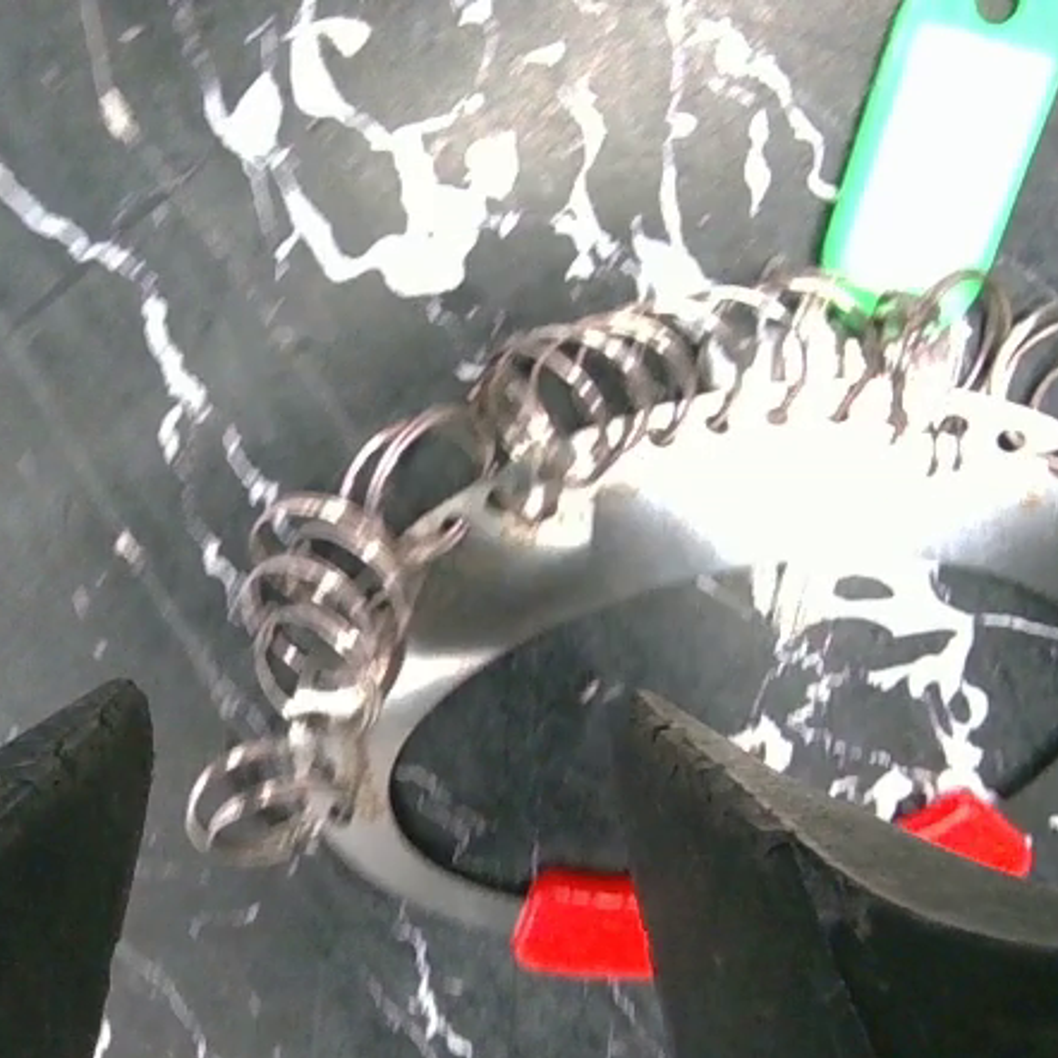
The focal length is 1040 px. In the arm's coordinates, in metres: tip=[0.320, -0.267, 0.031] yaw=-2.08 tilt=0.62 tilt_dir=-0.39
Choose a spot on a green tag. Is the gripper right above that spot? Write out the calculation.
Green tag: pixel (968, 82)
Spot straight below the gripper: (386, 681)
Error right in the image ≈ 0.075 m
Error up in the image ≈ 0.083 m
Image right, in the arm's axes = (cos(yaw), sin(yaw)) = (cos(-2.08), sin(-2.08)) = (-0.487, -0.873)
Image up, in the arm's axes = (-sin(yaw), cos(yaw)) = (0.873, -0.487)
Move = error right * image right + error up * image up = 0.075 * (-0.487, -0.873) + 0.083 * (0.873, -0.487) = (0.036, -0.106) m
Goal = tip + move = (0.320, -0.267) + (0.036, -0.106) = (0.356, -0.373) m
Distance to move = sqrt(0.036^2 + (-0.106)^2) = 0.112 m
Lined up (within 0.02 m)? 0.112 >= 0.02, so no
